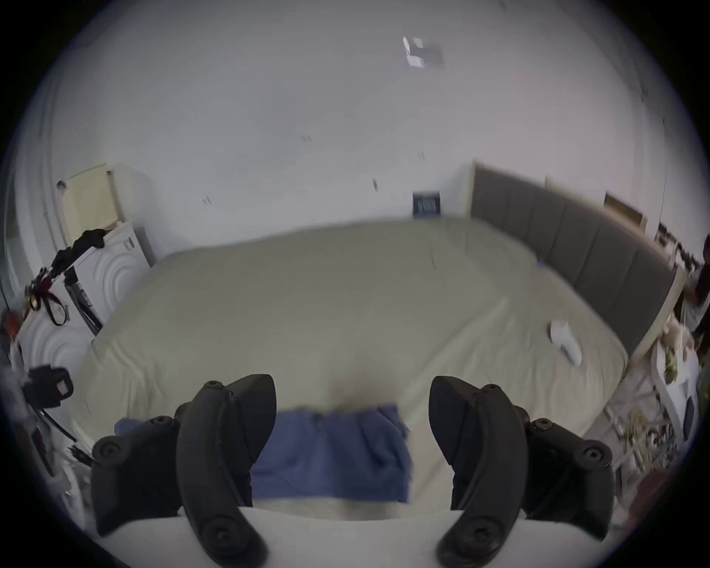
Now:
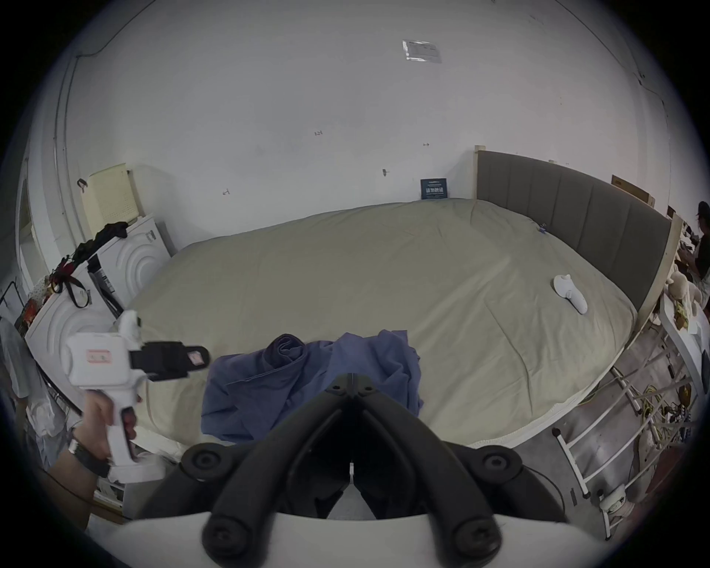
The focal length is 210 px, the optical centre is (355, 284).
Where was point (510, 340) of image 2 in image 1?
hidden
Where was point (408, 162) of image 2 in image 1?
[402, 175]
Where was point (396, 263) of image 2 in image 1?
[387, 304]
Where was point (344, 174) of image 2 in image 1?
[333, 186]
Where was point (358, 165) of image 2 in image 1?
[348, 176]
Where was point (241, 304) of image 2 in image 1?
[220, 346]
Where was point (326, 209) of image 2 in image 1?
[312, 222]
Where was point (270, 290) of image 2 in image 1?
[250, 331]
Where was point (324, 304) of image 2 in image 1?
[309, 357]
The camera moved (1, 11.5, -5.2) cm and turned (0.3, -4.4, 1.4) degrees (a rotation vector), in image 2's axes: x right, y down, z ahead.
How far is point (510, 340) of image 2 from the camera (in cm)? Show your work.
In image 1: hidden, so can't triangulate
Depth by eye ≈ 33.1 cm
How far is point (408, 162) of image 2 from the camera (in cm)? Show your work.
In image 1: (402, 175)
Lens distortion: too large to triangulate
Depth by eye ≈ 108.8 cm
